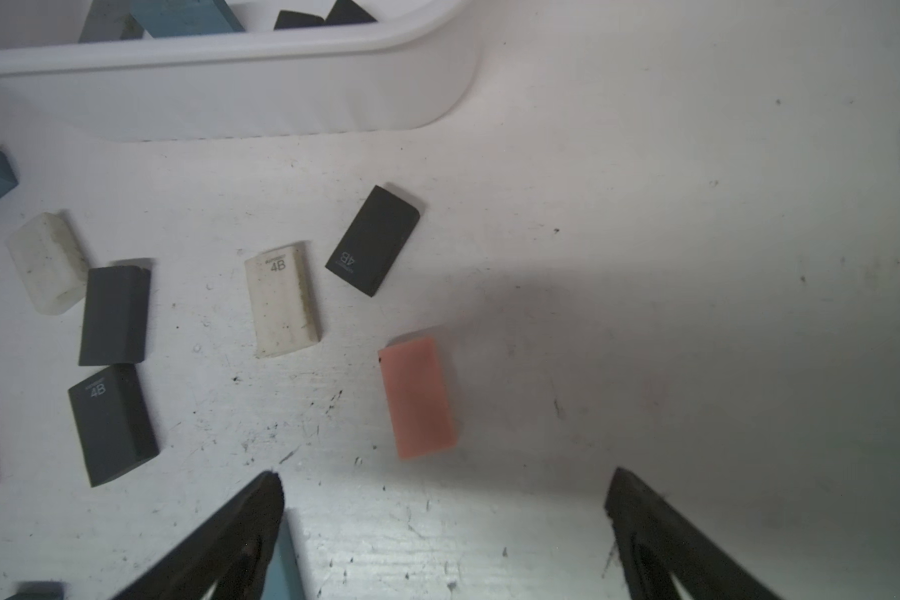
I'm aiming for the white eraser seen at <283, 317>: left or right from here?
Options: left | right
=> left
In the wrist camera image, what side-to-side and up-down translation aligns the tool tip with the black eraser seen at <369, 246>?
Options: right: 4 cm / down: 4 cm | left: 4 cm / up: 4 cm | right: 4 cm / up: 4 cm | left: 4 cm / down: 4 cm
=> left: 4 cm / up: 4 cm
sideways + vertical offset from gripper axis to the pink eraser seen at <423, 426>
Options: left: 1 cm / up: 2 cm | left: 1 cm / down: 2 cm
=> left: 1 cm / down: 2 cm
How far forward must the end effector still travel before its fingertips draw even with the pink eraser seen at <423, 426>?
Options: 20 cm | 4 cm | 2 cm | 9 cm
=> 4 cm
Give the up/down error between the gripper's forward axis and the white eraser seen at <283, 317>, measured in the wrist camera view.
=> Up: 1 cm
